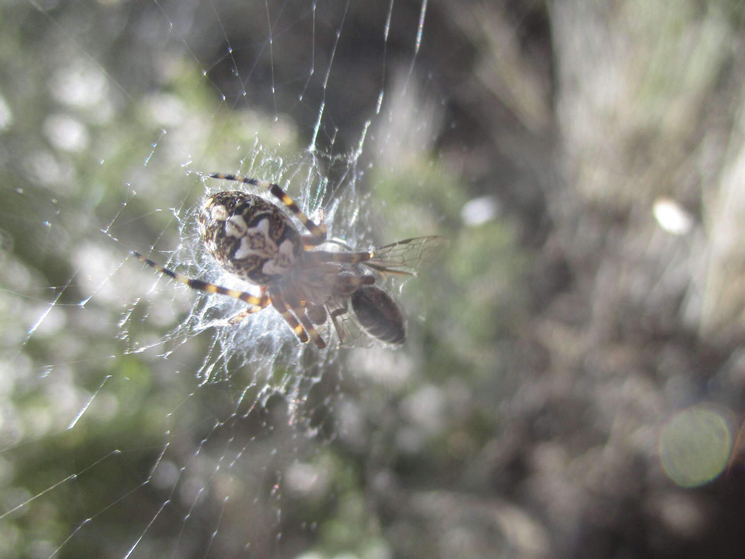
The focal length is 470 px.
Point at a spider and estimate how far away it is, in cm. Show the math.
Position in the image: (302, 265)
Opposite edges: (134, 251), (402, 314)
Apparent size = sqrt((402 - 134)^2 + (314 - 251)^2) = 275 px
Actual size: about 2.4 cm
Distance from the camera = focal length * actual size / apparent size = 470 * 2.4 / 275 = 4.1 cm
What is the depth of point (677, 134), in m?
0.057
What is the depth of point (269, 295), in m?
0.042
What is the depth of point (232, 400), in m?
0.051
